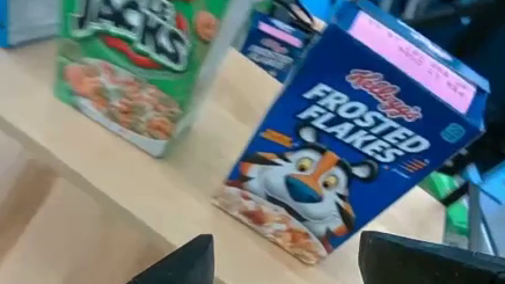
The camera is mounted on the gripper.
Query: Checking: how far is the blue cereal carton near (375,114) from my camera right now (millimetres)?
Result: Around 155 millimetres.
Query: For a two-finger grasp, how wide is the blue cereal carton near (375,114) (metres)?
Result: Probably around 0.073 metres.
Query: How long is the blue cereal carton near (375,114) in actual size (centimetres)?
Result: My estimate is 12.8 centimetres.
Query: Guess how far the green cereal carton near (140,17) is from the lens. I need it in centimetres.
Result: 16.6 centimetres.
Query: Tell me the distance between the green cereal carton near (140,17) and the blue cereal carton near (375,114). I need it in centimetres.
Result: Estimated: 11.1 centimetres.
